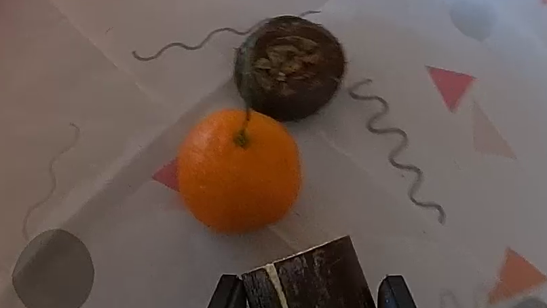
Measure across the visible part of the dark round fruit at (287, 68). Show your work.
True span ≈ 4.2 cm
Endpoints: (235, 52), (340, 85)
Span in the image = sqrt((340 - 235)^2 + (85 - 52)^2) = 110 px
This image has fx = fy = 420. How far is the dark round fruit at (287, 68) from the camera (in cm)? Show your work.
Distance from the camera = focal length * true span / span in the image = 420 * 4.2 / 110 = 16.0 cm
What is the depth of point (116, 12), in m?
0.168
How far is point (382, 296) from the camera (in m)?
0.110
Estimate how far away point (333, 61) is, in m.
0.155
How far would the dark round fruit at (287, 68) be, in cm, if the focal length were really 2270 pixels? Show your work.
Distance from the camera = focal length * true span / span in the image = 2270 * 4.2 / 110 = 86.7 cm
